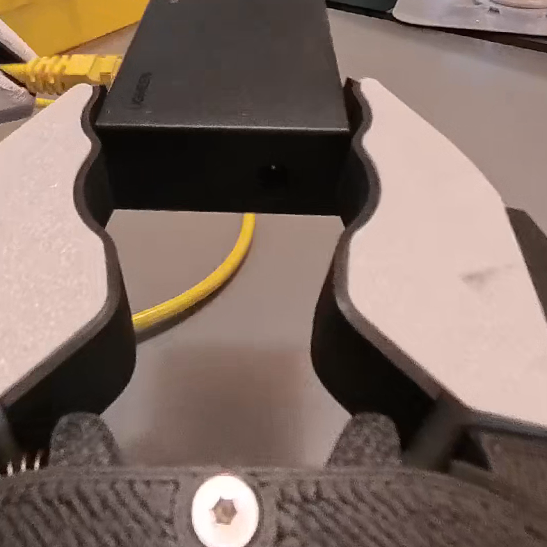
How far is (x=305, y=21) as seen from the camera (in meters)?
0.14

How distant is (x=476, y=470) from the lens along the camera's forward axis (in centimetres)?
7.0

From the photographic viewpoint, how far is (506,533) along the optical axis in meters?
0.06

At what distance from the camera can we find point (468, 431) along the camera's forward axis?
70 mm

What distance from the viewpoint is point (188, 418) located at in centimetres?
20.4

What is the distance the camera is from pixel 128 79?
0.389 feet

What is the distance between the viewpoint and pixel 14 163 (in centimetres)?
9.4

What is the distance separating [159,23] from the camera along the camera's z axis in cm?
13.5
